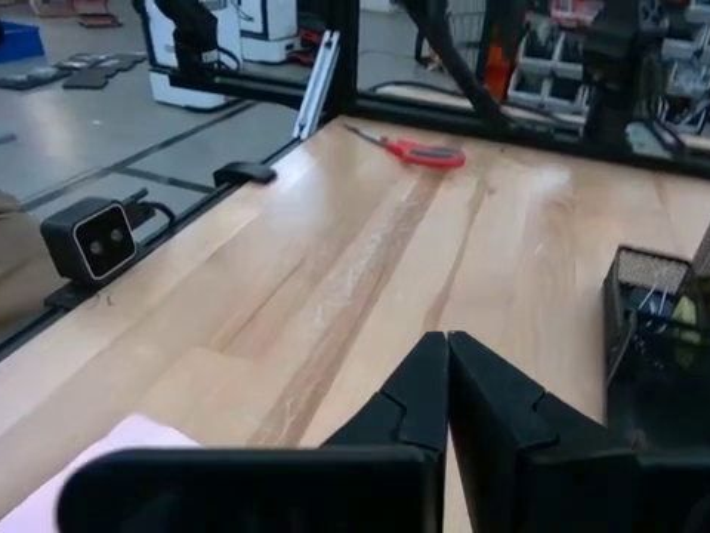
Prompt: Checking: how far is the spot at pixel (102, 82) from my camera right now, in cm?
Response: 350.2

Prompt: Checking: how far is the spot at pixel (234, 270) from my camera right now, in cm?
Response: 37.6

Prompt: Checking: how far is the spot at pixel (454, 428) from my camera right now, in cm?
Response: 8.8

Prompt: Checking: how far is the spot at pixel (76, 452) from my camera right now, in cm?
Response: 24.8

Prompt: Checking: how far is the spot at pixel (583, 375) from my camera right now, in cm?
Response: 29.3

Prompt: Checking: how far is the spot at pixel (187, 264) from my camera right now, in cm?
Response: 38.0

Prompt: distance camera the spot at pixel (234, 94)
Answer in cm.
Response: 74.0

